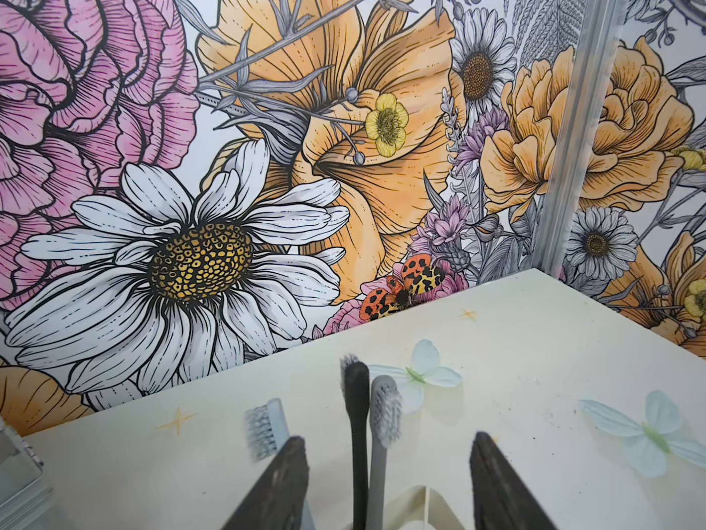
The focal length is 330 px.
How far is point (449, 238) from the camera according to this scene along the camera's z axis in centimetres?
51.6

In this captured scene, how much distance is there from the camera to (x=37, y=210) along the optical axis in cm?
31.2

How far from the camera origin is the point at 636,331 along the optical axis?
0.428 metres

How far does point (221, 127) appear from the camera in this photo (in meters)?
0.338

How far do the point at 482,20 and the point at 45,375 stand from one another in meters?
0.597

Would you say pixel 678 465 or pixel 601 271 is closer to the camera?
pixel 678 465

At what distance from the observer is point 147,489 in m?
0.303

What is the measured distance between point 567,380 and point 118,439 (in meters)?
0.473

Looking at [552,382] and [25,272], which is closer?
[25,272]

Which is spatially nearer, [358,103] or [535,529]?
[535,529]

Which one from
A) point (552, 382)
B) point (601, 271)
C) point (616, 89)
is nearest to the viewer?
point (552, 382)

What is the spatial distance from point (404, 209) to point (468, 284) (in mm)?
212

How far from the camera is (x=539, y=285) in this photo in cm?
54.3

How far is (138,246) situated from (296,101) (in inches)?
8.02

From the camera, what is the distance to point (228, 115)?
337mm

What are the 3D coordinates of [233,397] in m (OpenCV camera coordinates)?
(-0.127, 0.135, 0.383)

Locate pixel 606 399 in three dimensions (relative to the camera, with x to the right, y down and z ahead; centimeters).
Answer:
(28.0, 13.9, 33.9)

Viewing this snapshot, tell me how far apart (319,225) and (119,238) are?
193mm

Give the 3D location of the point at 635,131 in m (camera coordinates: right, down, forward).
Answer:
(0.419, -0.185, 0.451)

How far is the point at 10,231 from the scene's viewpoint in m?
0.311

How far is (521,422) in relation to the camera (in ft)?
1.066

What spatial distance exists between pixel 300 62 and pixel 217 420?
13.62 inches

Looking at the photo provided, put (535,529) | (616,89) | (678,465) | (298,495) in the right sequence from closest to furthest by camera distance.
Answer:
(535,529) → (298,495) → (678,465) → (616,89)
